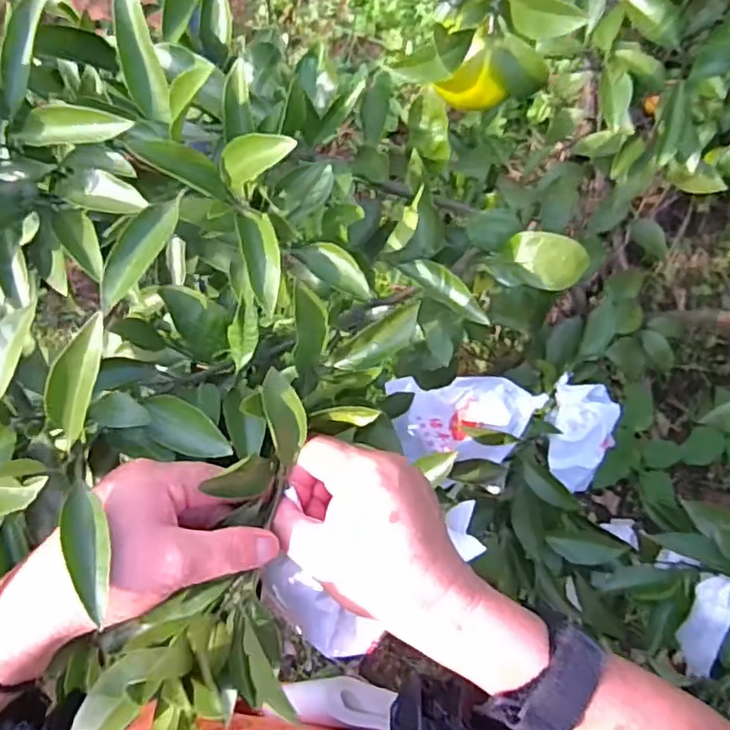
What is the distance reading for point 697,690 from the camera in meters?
0.582

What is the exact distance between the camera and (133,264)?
12.55 inches

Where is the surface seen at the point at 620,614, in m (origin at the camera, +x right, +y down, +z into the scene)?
(0.250, 0.255, 0.667)

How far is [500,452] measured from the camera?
0.749m

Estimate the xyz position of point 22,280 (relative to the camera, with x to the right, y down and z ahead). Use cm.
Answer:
(-20.2, -4.8, 35.8)

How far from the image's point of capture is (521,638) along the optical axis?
299mm

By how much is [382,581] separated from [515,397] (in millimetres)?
484

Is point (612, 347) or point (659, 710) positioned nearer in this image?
point (659, 710)

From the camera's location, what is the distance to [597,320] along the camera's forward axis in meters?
0.746

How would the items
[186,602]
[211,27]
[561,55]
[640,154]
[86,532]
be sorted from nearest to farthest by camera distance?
1. [86,532]
2. [186,602]
3. [211,27]
4. [640,154]
5. [561,55]

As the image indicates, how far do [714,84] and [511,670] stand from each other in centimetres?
132.4

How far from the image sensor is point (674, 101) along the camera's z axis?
2.247 ft

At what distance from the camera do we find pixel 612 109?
772 mm

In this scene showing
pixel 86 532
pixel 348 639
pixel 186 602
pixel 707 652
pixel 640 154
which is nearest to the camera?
pixel 86 532

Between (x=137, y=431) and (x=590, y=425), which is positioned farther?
(x=590, y=425)

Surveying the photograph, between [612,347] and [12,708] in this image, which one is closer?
[12,708]

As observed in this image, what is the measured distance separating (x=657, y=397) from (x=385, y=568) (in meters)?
1.261

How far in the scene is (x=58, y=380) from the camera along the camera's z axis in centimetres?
22.6

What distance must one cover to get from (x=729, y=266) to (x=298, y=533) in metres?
1.492

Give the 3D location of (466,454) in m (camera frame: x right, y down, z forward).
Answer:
(0.108, 0.105, 0.742)

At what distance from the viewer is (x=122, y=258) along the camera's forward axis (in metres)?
0.318

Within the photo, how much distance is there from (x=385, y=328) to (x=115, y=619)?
0.699ft

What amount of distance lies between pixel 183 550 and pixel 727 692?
54.4 centimetres
